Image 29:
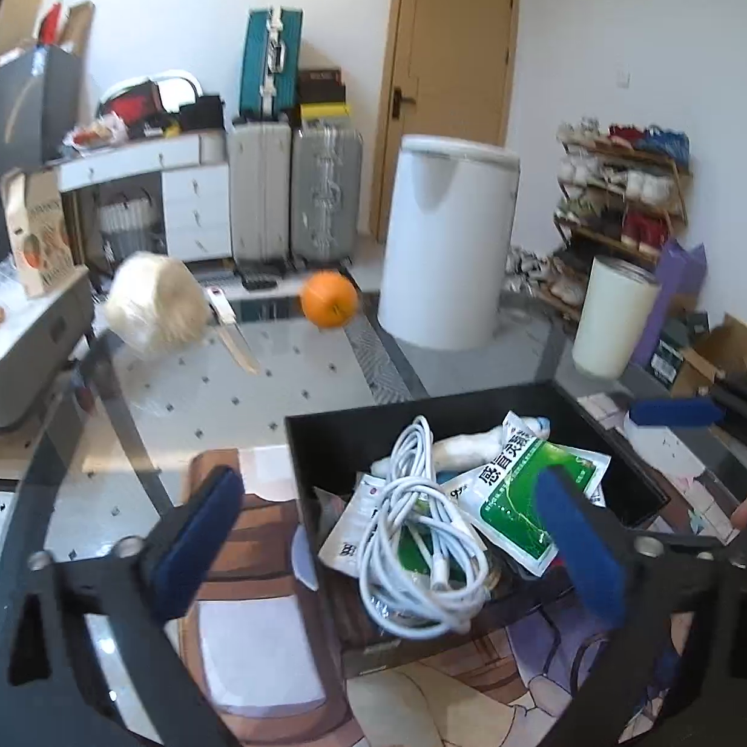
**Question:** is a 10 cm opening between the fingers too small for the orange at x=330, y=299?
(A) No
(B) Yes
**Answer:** (A)

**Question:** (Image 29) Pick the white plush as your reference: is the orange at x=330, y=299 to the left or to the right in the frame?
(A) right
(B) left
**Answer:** (B)

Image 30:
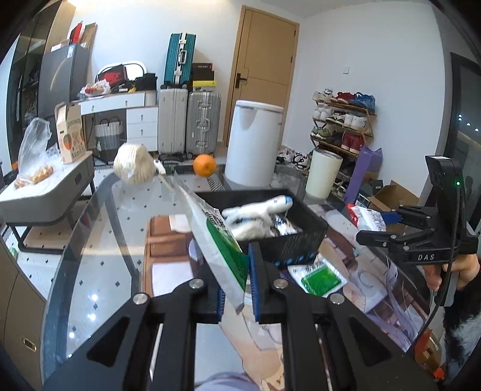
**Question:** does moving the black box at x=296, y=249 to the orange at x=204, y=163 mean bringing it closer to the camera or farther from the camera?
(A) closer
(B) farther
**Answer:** (B)

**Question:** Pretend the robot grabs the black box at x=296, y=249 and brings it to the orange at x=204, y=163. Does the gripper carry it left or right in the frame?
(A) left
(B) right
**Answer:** (A)

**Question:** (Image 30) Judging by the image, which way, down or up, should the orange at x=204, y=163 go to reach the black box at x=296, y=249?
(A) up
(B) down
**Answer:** (B)

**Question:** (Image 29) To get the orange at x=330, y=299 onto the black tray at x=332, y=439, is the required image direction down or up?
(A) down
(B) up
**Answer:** (A)

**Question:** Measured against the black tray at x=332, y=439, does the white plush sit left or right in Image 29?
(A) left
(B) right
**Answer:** (B)

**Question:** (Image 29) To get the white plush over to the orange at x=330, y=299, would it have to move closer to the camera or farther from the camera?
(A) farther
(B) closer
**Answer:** (A)

